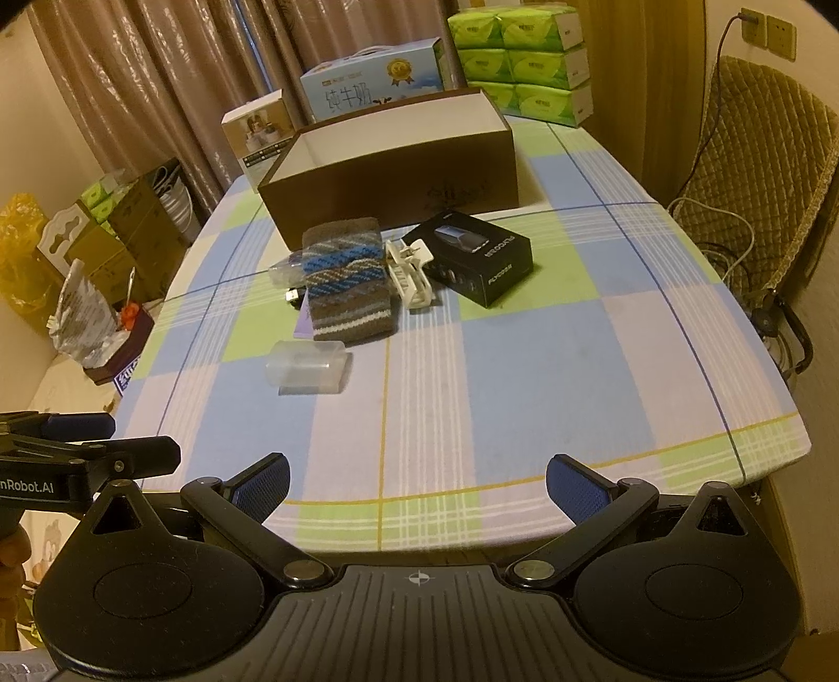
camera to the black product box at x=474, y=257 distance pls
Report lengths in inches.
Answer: 15.2 inches from the camera.
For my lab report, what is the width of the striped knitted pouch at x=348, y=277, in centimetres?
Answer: About 9.2 centimetres, judging by the image.
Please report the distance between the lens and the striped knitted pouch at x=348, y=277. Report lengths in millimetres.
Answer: Approximately 414 millimetres.
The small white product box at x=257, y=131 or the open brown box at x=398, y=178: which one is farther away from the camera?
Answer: Probably the small white product box.
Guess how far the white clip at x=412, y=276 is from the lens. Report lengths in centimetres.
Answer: Around 41.3 centimetres.
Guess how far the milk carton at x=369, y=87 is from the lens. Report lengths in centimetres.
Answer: Maybe 61.8 centimetres.
